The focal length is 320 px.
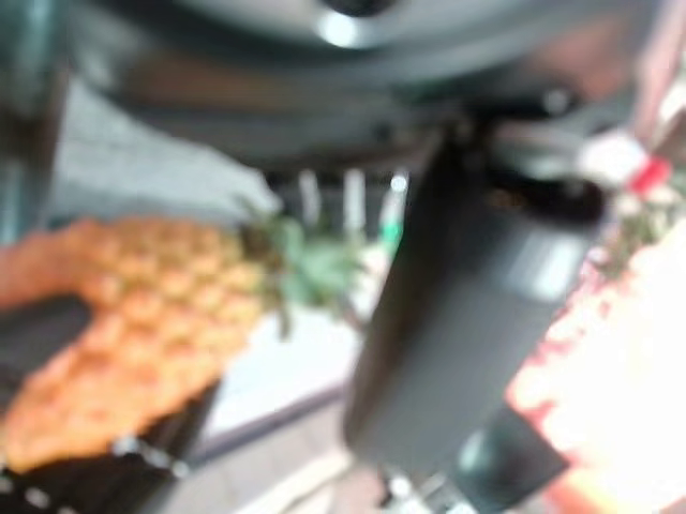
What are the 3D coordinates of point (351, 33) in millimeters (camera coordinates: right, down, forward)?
(-2, -61, 84)

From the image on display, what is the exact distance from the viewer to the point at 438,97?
10.2 centimetres

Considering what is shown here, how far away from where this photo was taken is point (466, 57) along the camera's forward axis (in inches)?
3.49

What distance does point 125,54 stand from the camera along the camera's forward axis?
9.3 cm

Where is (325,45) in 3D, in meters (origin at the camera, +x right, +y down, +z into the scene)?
(-0.009, -0.059, 0.086)

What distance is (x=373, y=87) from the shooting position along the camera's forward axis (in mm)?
98

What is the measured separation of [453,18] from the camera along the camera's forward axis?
0.260ft

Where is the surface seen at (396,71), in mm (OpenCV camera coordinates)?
(11, -57, 93)

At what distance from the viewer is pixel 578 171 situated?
10.3 cm

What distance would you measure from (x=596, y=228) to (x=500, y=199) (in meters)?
0.029

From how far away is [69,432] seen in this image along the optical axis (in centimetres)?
13.1

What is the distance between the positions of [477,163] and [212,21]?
0.266 feet

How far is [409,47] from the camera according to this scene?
0.087 meters

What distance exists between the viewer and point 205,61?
9.2 centimetres
